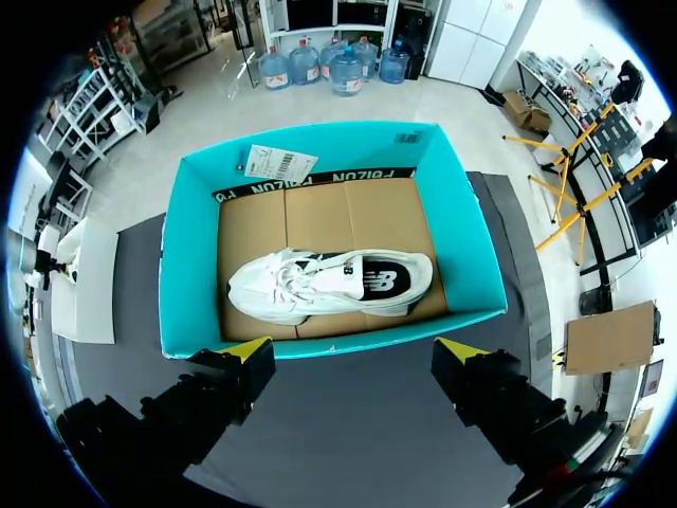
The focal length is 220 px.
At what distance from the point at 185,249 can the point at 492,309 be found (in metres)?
0.415

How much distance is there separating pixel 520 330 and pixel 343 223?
1.392 ft

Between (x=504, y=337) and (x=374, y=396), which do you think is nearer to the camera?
(x=374, y=396)

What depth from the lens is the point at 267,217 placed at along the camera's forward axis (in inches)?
14.77

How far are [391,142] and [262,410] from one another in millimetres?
488

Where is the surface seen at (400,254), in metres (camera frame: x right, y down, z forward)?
(0.058, -0.008, 0.277)

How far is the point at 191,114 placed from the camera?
1.505m

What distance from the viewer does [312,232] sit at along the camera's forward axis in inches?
14.78

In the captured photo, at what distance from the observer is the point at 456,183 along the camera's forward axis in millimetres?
274

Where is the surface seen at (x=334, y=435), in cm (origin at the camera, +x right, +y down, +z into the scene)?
(-3.3, 29.3, 28.7)

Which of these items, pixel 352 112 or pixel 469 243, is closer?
pixel 469 243

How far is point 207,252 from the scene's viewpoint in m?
0.317

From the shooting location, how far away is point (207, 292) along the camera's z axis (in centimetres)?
30.1

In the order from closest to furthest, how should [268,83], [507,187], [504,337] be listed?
[504,337] → [507,187] → [268,83]

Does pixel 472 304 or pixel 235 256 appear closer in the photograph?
pixel 472 304

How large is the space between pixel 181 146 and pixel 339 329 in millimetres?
2204

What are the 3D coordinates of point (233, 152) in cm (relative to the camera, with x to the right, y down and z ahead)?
(-18.0, -16.0, 26.8)

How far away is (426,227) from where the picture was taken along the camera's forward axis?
1.279 ft

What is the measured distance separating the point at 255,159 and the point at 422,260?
28.5cm

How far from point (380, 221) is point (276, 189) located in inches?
8.03

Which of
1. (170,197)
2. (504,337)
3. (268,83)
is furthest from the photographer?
(268,83)

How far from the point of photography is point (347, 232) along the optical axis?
1.244 feet

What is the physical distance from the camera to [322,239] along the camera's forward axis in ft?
1.224
